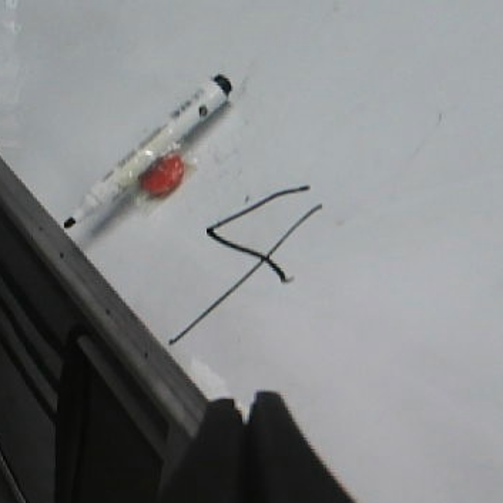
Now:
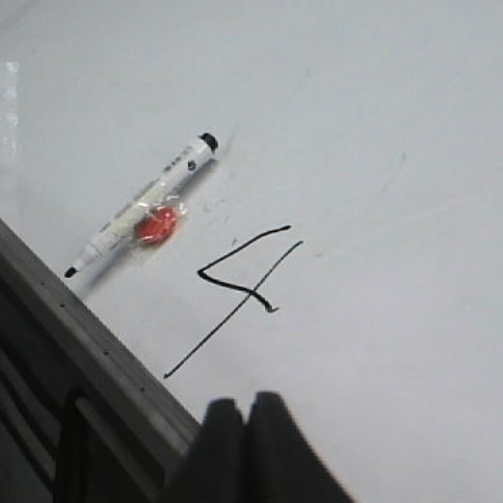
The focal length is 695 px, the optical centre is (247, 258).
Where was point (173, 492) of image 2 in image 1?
on the gripper
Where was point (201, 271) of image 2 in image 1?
[211, 229]
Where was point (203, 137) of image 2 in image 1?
[215, 79]
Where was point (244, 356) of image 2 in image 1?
[254, 329]
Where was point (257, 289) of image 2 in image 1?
[270, 255]
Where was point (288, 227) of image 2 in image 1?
[307, 187]
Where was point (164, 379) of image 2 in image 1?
[169, 346]
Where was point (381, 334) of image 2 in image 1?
[402, 318]
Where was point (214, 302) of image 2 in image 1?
[224, 266]
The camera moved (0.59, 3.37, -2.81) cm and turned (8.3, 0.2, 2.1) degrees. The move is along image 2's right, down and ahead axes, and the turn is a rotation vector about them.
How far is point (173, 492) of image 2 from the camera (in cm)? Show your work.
Same point in image 1: it moves with the camera, so can't triangulate
Depth ≈ 8.3 cm
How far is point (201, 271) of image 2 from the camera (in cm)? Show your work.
Same point in image 1: (211, 229)
Lens distortion: small
Corrected for the turn = (211, 229) rotated by (-8.3, -0.2, -2.1) degrees = (209, 331)
Parallax in y = 331 − 271 = 60 px
Pixels from centre = 331 − 258 = 73 px
Depth = (focal length × move down − pixels from centre × move ahead) ÷ parallax = (695 × 3.37 − 73 × (-2.81)) ÷ 60 = (2342.15 − (-205.13)) ÷ 60 = 2547.28 ÷ 60 = 42.5 cm
